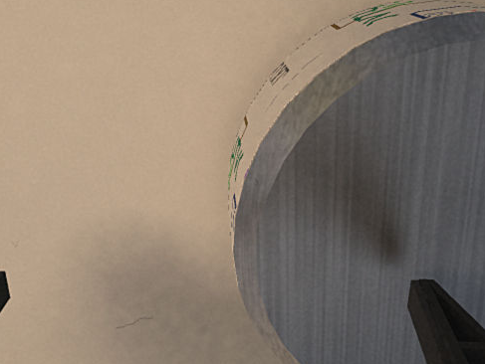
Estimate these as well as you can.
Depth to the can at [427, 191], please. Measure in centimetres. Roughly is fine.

It's 11 centimetres away.

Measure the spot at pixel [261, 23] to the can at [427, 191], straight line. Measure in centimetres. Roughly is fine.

Roughly 5 centimetres.

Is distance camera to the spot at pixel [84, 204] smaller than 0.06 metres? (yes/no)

No.

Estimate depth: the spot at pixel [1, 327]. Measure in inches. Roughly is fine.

About 6 inches from the camera.

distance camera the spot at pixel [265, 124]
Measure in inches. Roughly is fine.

It's roughly 4 inches from the lens.

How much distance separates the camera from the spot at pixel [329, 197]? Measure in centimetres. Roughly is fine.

The camera is 11 centimetres from the spot at pixel [329, 197].

